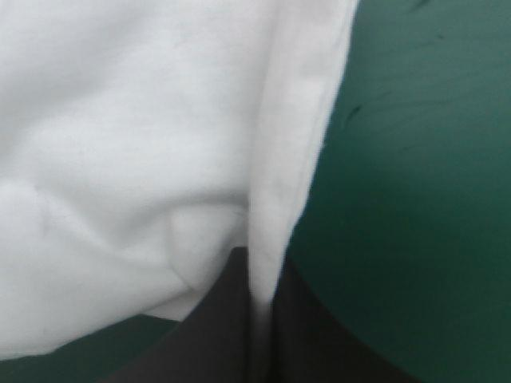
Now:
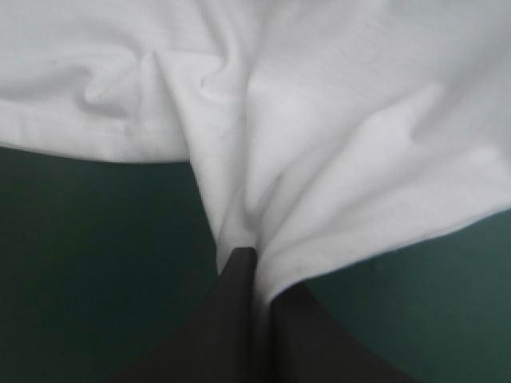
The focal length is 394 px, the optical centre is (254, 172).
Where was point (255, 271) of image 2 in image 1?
on the gripper
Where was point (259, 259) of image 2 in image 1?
on the gripper
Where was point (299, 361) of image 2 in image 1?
on the gripper
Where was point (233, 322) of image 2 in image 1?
on the gripper
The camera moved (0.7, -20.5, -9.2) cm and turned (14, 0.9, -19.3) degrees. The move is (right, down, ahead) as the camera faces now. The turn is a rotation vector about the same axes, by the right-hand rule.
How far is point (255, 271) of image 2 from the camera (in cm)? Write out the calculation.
Same point in image 1: it moves with the camera, so can't triangulate
Depth ≈ 10.3 cm
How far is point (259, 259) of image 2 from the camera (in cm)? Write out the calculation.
Same point in image 1: it moves with the camera, so can't triangulate
Depth ≈ 10.9 cm
